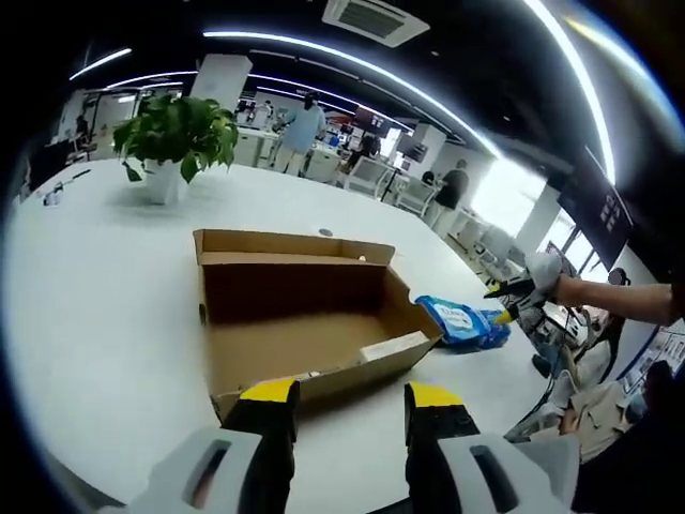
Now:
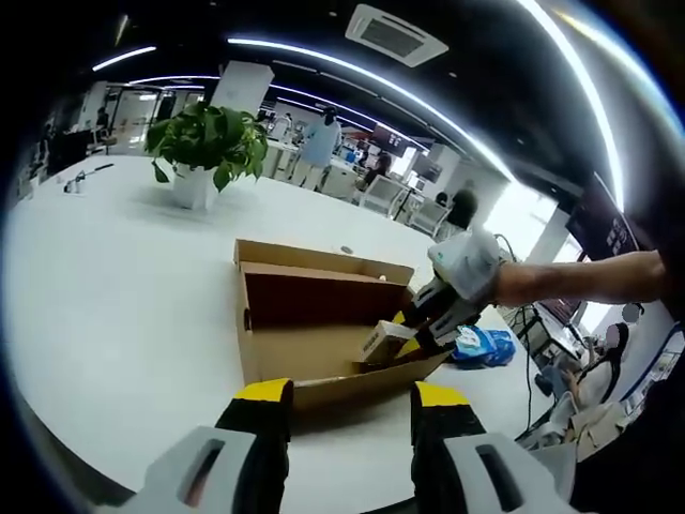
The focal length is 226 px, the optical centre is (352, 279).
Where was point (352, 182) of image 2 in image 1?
[336, 165]
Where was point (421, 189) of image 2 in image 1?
[406, 169]
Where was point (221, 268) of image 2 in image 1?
[189, 261]
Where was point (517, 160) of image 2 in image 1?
[504, 137]
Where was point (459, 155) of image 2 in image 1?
[445, 134]
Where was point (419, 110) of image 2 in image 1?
[401, 91]
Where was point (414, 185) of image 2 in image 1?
[400, 166]
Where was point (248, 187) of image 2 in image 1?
[223, 177]
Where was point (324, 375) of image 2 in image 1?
[298, 370]
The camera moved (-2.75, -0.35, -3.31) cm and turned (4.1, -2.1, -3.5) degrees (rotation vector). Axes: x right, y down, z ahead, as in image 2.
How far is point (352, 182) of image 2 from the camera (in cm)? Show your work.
In image 1: (336, 165)
Lens distortion: too large to triangulate
Estimated depth ≈ 292.9 cm
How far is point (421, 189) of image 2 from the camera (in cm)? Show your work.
In image 1: (406, 169)
Lens distortion: too large to triangulate
Estimated depth ≈ 355.3 cm
